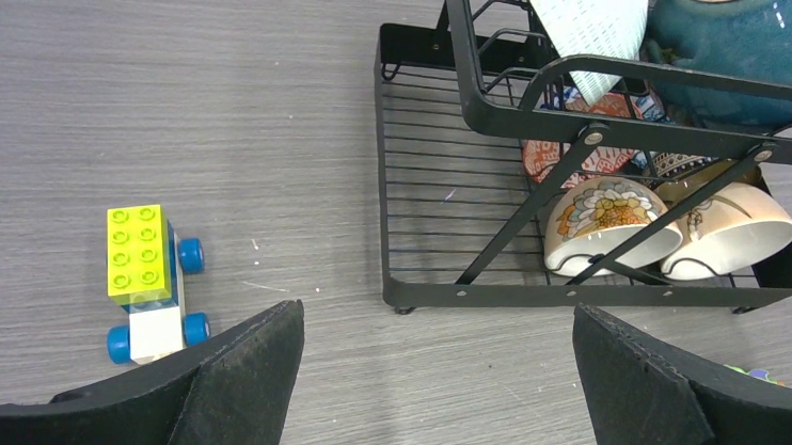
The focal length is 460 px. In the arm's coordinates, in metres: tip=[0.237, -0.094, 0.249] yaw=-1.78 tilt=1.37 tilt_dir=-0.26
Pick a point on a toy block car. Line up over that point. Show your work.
Toy block car: pixel (154, 256)
Spot straight below the gripper: (363, 424)
Gap right in the image: about -0.150 m
Gap up in the image: about 0.088 m
Image right, in the arm's axes = (cos(yaw), sin(yaw)) = (cos(-1.78), sin(-1.78)) = (-0.208, -0.978)
Image up, in the arm's axes = (-sin(yaw), cos(yaw)) = (0.978, -0.208)
Move = gap right * image right + gap up * image up = -0.150 * (-0.208, -0.978) + 0.088 * (0.978, -0.208) = (0.117, 0.128) m
New position = tip + move = (0.237, -0.094) + (0.117, 0.128) = (0.354, 0.034) m
Length of the move = sqrt(0.117^2 + 0.128^2) = 0.173 m
Lined up before the move (within 0.02 m)? 0.173 >= 0.02, so no
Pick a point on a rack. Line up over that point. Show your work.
Rack: pixel (465, 84)
Spot straight below the gripper: (363, 424)
Gap right in the image: about 0.010 m
Gap up in the image: about 0.101 m
Image right, in the arm's axes = (cos(yaw), sin(yaw)) = (cos(-1.78), sin(-1.78)) = (-0.208, -0.978)
Image up, in the arm's axes = (-sin(yaw), cos(yaw)) = (0.978, -0.208)
Move = gap right * image right + gap up * image up = 0.010 * (-0.208, -0.978) + 0.101 * (0.978, -0.208) = (0.097, -0.031) m
New position = tip + move = (0.237, -0.094) + (0.097, -0.031) = (0.334, -0.125) m
Length of the move = sqrt(0.097^2 + (-0.031)^2) = 0.102 m
Lined up before the move (within 0.02 m)? 0.102 >= 0.02, so no
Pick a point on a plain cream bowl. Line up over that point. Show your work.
Plain cream bowl: pixel (739, 228)
Spot straight below the gripper: (363, 424)
Gap right in the image: about 0.302 m
Gap up in the image: about 0.156 m
Image right, in the arm's axes = (cos(yaw), sin(yaw)) = (cos(-1.78), sin(-1.78)) = (-0.208, -0.978)
Image up, in the arm's axes = (-sin(yaw), cos(yaw)) = (0.978, -0.208)
Move = gap right * image right + gap up * image up = 0.302 * (-0.208, -0.978) + 0.156 * (0.978, -0.208) = (0.090, -0.328) m
New position = tip + move = (0.237, -0.094) + (0.090, -0.328) = (0.327, -0.422) m
Length of the move = sqrt(0.090^2 + (-0.328)^2) = 0.340 m
Lined up before the move (within 0.02 m)? 0.340 >= 0.02, so no
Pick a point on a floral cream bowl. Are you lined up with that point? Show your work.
Floral cream bowl: pixel (606, 208)
Spot straight below the gripper: (363, 424)
Gap right in the image: about 0.167 m
Gap up in the image: about 0.151 m
Image right, in the arm's axes = (cos(yaw), sin(yaw)) = (cos(-1.78), sin(-1.78)) = (-0.208, -0.978)
Image up, in the arm's axes = (-sin(yaw), cos(yaw)) = (0.978, -0.208)
Move = gap right * image right + gap up * image up = 0.167 * (-0.208, -0.978) + 0.151 * (0.978, -0.208) = (0.113, -0.195) m
New position = tip + move = (0.237, -0.094) + (0.113, -0.195) = (0.350, -0.289) m
Length of the move = sqrt(0.113^2 + (-0.195)^2) = 0.225 m
Lined up (within 0.02 m)? 0.225 >= 0.02, so no
